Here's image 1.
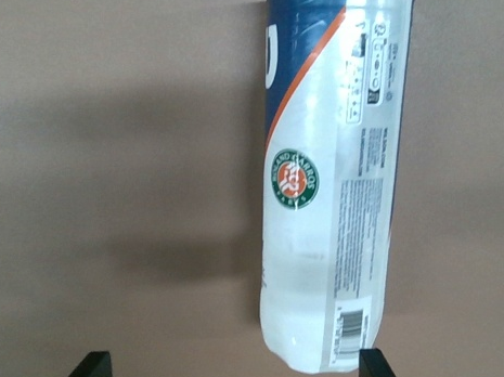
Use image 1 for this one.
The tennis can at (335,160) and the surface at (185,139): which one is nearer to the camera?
tennis can at (335,160)

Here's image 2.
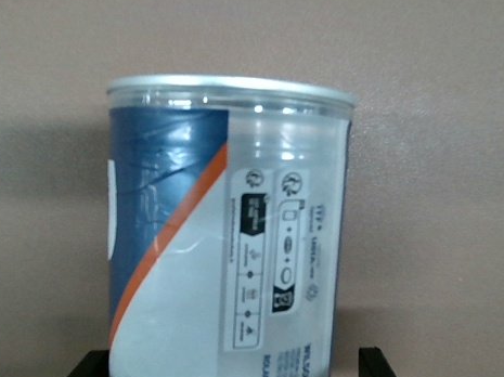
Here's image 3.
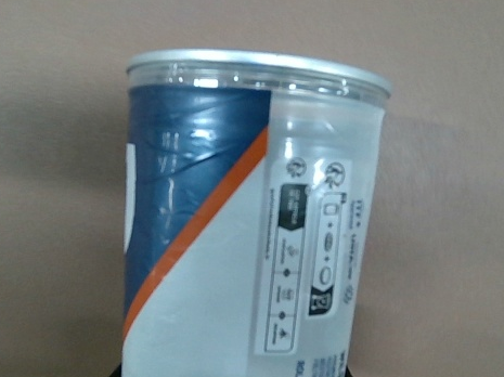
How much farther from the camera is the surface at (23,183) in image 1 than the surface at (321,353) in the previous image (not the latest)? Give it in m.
0.161

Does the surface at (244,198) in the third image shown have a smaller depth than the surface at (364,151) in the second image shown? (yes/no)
Yes.

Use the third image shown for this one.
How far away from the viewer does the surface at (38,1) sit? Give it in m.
0.162

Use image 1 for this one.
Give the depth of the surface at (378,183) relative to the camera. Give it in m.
0.208

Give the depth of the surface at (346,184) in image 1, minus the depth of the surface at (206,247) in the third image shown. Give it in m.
0.112

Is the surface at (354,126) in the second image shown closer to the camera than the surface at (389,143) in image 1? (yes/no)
Yes.

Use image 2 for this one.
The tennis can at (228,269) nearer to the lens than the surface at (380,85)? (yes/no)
Yes.

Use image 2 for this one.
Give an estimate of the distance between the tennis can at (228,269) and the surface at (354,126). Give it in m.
0.096

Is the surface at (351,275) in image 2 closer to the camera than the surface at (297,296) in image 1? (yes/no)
Yes.

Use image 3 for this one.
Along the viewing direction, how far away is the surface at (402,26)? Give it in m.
0.161

